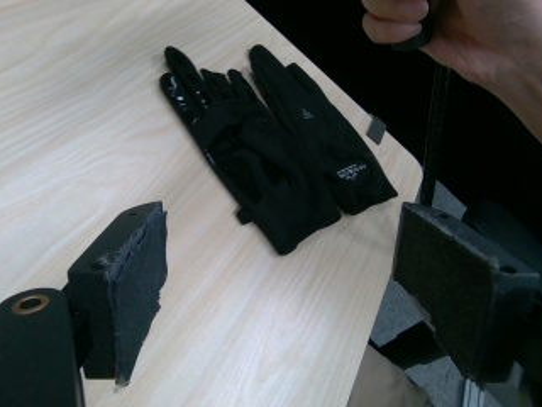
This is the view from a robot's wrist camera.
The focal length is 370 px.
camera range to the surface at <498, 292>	7.1 cm.
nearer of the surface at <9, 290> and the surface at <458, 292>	The surface at <458, 292>.
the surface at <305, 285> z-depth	30.5 cm.
